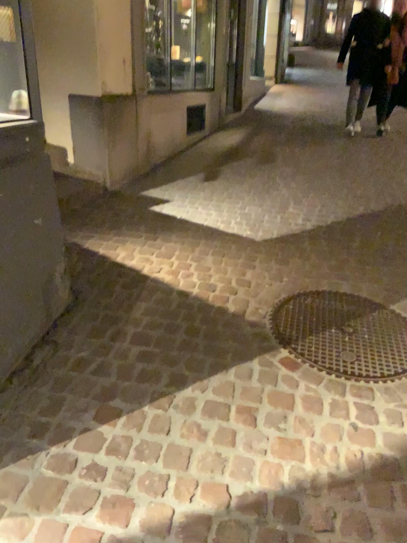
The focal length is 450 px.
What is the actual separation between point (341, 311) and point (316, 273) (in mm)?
407

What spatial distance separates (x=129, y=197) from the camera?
3.74 metres

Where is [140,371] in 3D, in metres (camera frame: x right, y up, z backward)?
(-0.26, -0.43, -1.86)

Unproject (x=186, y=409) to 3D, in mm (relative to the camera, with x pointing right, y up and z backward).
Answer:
(-60, -536, -1682)

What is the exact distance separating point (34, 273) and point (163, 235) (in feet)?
4.11

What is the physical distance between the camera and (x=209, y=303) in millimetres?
2316

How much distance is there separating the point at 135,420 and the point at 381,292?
4.85 feet

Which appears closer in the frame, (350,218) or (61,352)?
(61,352)

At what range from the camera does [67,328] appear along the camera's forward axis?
2080mm

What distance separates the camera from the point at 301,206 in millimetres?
3662

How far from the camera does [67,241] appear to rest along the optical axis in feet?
9.43

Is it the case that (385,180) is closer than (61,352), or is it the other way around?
(61,352)

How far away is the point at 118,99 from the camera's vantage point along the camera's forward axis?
371 cm

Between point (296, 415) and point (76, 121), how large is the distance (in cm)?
320

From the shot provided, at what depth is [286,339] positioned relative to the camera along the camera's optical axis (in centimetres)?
207

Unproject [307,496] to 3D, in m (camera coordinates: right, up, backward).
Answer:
(0.32, -0.71, -1.40)

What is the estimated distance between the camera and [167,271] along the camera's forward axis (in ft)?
8.50

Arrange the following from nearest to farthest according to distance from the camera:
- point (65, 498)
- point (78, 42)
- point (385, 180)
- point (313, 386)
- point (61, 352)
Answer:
point (65, 498) → point (313, 386) → point (61, 352) → point (78, 42) → point (385, 180)

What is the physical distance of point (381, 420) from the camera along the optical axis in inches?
65.8

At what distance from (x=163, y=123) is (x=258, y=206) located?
161 cm

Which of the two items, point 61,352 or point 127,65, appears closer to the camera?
point 61,352

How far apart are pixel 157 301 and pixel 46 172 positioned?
81cm

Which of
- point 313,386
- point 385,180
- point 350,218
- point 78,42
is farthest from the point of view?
point 385,180
